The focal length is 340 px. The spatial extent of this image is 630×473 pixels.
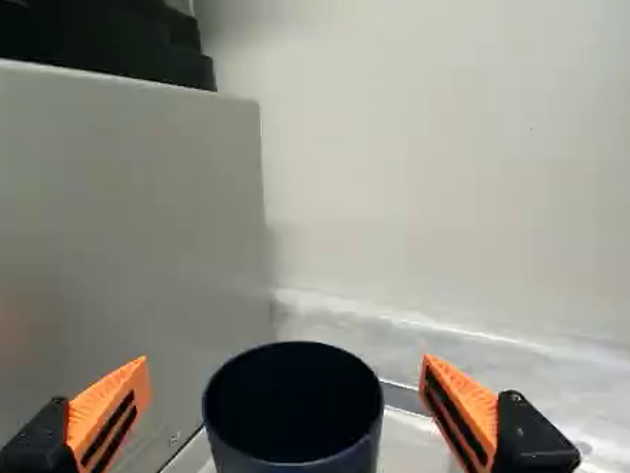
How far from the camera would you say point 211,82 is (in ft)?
1.089

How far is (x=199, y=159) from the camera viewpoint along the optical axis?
278 millimetres

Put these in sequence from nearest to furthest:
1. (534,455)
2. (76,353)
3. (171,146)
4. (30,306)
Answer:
(534,455) < (30,306) < (76,353) < (171,146)

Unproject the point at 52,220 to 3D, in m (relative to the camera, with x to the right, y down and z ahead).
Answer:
(-0.140, -0.009, 0.172)

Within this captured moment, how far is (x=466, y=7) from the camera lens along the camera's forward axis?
0.340m

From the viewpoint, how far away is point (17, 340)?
156 mm

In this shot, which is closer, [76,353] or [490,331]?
[76,353]

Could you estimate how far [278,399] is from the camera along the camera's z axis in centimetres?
19.9

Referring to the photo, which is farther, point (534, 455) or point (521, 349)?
point (521, 349)

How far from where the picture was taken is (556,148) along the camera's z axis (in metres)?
0.336

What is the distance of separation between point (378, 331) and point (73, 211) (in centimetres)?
33.2

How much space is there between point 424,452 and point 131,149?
1.182ft

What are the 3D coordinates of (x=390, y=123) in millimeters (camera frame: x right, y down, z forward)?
(75, -113, 383)

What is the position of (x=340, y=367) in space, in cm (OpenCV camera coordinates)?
(1.4, 7.5, 19.0)

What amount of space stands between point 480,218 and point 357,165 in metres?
0.139

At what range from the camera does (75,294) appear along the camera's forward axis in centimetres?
18.3

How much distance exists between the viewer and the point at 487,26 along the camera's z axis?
0.337 m

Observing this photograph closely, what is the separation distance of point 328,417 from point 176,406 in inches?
5.69

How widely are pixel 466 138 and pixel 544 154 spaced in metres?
0.068

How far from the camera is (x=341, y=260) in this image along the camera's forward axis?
17.09 inches

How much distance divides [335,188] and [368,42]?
143mm

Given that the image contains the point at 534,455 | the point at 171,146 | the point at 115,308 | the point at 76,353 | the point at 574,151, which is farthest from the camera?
the point at 574,151

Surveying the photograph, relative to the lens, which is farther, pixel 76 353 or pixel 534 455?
pixel 76 353
